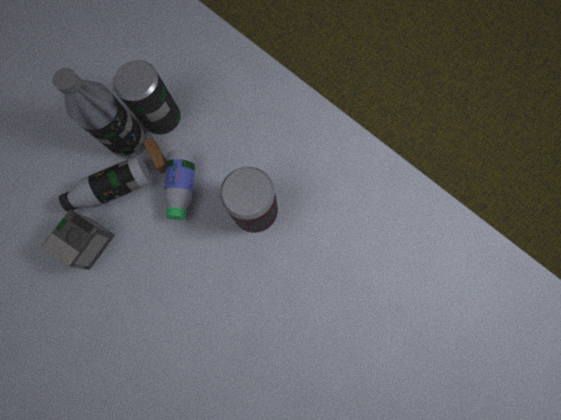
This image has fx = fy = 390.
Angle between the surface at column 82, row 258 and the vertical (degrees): 0 degrees
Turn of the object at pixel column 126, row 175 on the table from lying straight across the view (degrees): 24 degrees
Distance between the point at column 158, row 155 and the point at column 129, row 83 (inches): 4.7 in
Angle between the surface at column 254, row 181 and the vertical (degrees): 90 degrees
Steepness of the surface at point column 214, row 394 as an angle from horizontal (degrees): 0 degrees
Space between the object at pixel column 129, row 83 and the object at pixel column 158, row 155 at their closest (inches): 0.5 in
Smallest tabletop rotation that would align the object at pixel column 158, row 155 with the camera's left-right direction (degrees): 61 degrees
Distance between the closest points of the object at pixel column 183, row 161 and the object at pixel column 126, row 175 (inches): 1.0 in
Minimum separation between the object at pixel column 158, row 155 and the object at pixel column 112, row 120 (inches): 0.2 in
